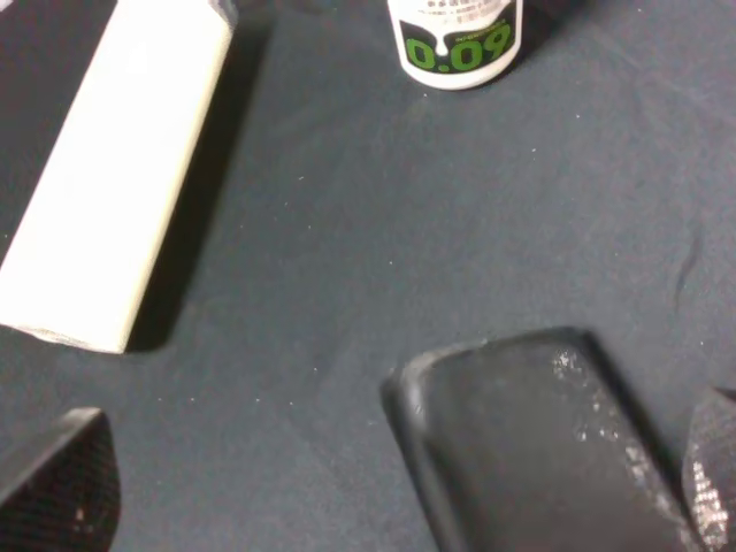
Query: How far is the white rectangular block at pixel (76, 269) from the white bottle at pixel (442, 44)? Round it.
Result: around 16 cm
